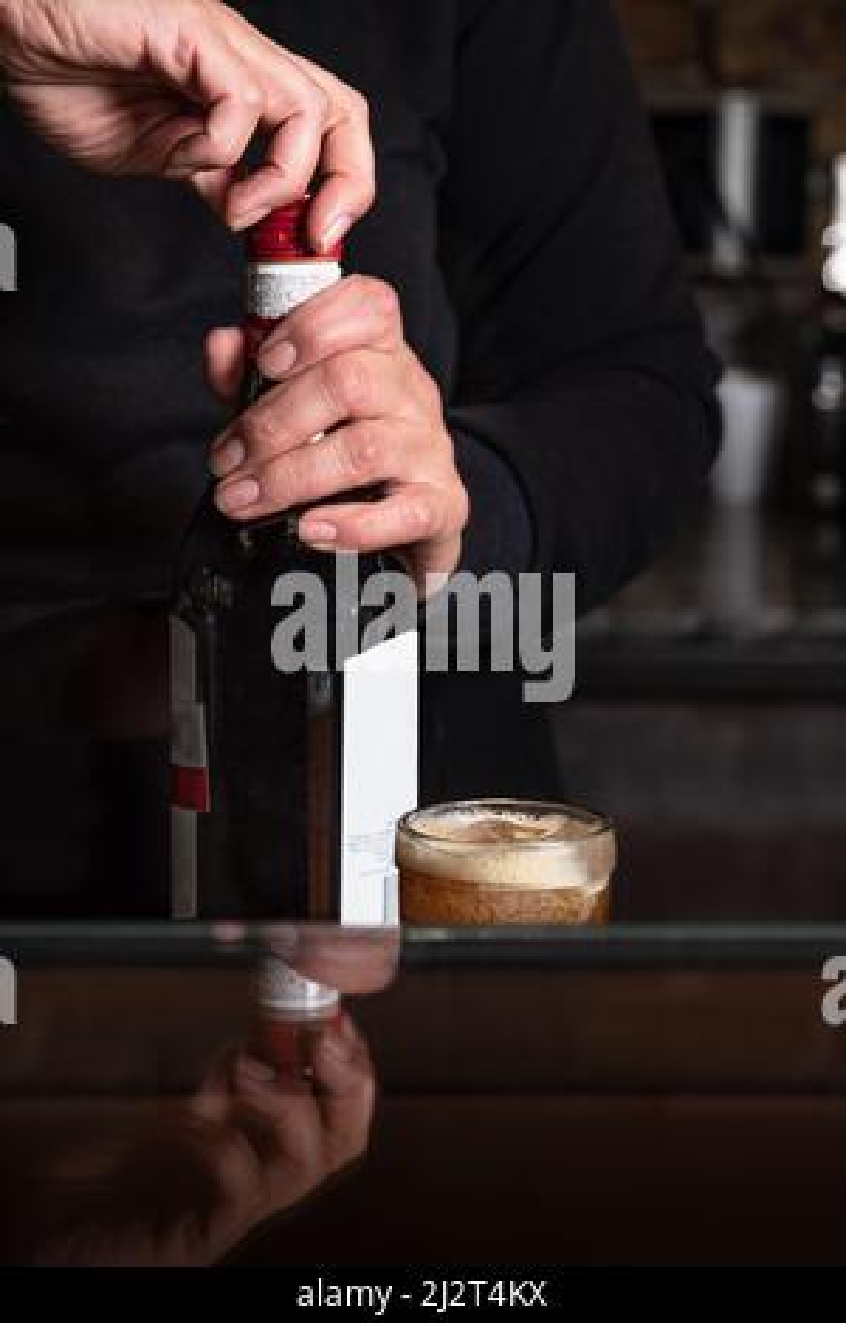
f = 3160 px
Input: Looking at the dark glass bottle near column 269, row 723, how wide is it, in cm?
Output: 8.9 cm
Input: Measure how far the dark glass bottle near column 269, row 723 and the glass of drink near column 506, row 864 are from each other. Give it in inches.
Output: 5.5 in
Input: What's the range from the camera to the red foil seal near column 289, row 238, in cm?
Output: 108.5 cm
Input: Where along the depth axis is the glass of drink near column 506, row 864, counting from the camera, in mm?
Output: 1096 mm
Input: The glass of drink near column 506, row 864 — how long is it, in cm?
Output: 7.4 cm
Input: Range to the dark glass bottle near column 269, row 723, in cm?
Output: 119.6 cm
